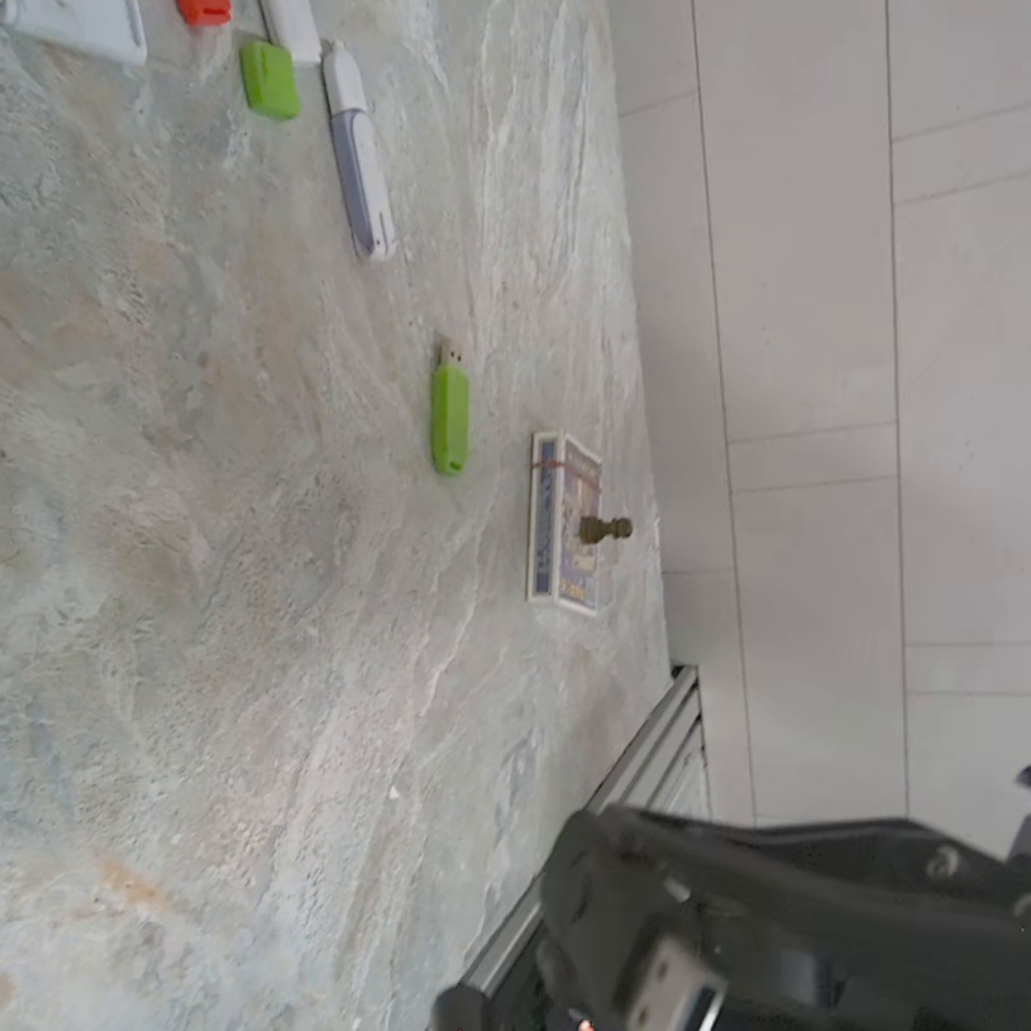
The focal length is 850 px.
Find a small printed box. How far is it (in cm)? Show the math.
Pixel: (563, 564)
Endpoints: (565, 607), (571, 436)
Size in pixels = √((571 − 565)² + (607 − 436)²) = 171 px
Actual size ≈ 8.6 cm
Distance = focal length × actual size ÷ size in pixels = 850 × 8.6 ÷ 171 = 42.7 cm
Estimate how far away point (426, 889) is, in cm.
36.0
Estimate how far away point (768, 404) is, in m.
0.648
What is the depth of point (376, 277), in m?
0.331
